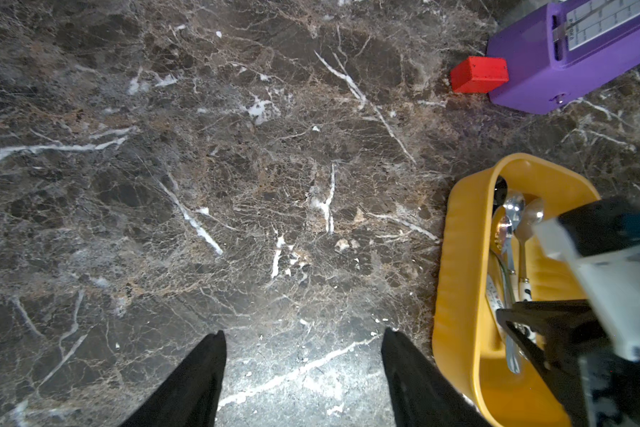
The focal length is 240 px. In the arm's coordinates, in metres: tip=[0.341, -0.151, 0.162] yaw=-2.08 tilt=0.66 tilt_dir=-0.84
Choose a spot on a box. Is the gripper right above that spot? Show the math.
Box: pixel (457, 294)
Going straight down, the gripper lands at: (263, 284)
Gap right in the image ≈ 0.190 m
Gap up in the image ≈ -0.012 m
Image right, in the arm's axes = (cos(yaw), sin(yaw)) = (cos(-2.08), sin(-2.08)) = (-0.487, -0.873)
Image up, in the arm's axes = (-sin(yaw), cos(yaw)) = (0.873, -0.487)
Move = gap right × image right + gap up × image up = 0.190 × (-0.487, -0.873) + (-0.012) × (0.873, -0.487) = (-0.103, -0.160) m
Target = tip + move = (0.341, -0.151) + (-0.103, -0.160) = (0.238, -0.311) m
Length of the move = √((-0.103)² + (-0.160)²) = 0.190 m
Lined up (within 0.02 m)? 0.190 ≥ 0.02, so no
